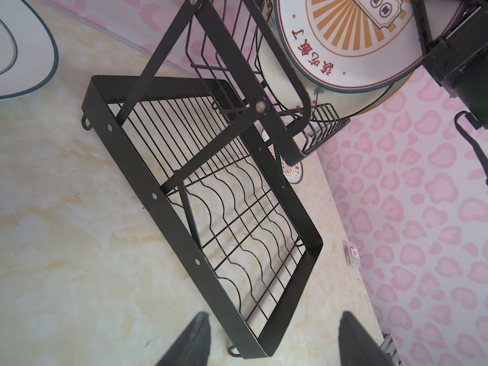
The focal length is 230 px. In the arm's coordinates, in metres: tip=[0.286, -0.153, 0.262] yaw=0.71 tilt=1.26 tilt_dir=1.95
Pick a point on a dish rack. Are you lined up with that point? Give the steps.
Dish rack: at (178, 129)
Spot straight below the gripper: (93, 362)
Gap right in the image ≈ -0.006 m (measured in the arm's xy plane; from this camera angle, the point appears right of the landing spot)
Gap up in the image ≈ 0.326 m
Image right, in the arm's axes = (cos(yaw), sin(yaw)) = (cos(0.71), sin(0.71)) = (0.758, 0.652)
Image up, in the arm's axes = (-sin(yaw), cos(yaw)) = (-0.652, 0.758)
Move = gap right · image right + gap up · image up = -0.006 · (0.758, 0.652) + 0.326 · (-0.652, 0.758) = (-0.217, 0.243) m
New position = tip + move = (0.286, -0.153) + (-0.217, 0.243) = (0.069, 0.090) m
Distance to move = √((-0.217)² + 0.243²) = 0.326 m
Lined up (within 0.02 m)? 0.326 ≥ 0.02, so no
